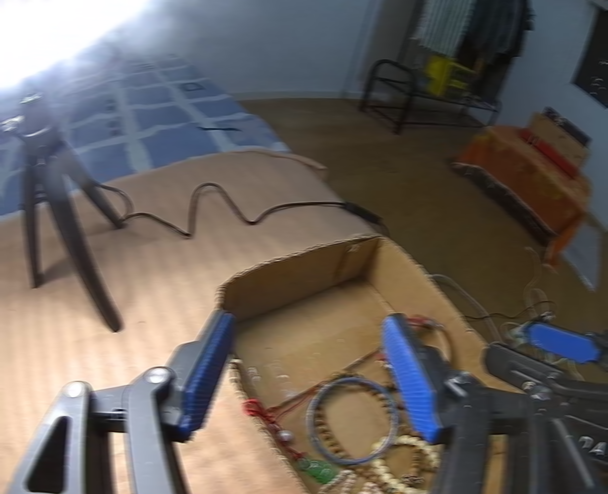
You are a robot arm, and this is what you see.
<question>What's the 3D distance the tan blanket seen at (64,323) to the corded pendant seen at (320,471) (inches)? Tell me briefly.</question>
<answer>Close to 10.0 inches.</answer>
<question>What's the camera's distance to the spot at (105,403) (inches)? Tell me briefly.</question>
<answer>Depth: 2.5 inches.</answer>
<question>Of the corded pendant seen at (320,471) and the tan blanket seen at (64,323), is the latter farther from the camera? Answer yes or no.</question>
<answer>yes</answer>
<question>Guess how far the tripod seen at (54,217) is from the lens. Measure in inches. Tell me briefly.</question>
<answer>About 6.5 inches.</answer>
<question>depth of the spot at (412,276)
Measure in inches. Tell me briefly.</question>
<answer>Approximately 10.0 inches.</answer>
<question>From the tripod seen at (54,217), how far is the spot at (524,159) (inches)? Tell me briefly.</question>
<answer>61.0 inches</answer>
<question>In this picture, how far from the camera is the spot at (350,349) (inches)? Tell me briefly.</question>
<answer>9.6 inches, roughly.</answer>
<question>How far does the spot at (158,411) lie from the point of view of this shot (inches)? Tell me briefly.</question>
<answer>2.5 inches.</answer>
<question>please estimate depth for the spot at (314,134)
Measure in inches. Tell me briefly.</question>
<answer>Approximately 51.7 inches.</answer>
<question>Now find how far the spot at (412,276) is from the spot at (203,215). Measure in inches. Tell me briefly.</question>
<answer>Roughly 9.4 inches.</answer>
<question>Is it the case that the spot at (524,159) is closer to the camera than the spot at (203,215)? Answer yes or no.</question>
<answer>no</answer>
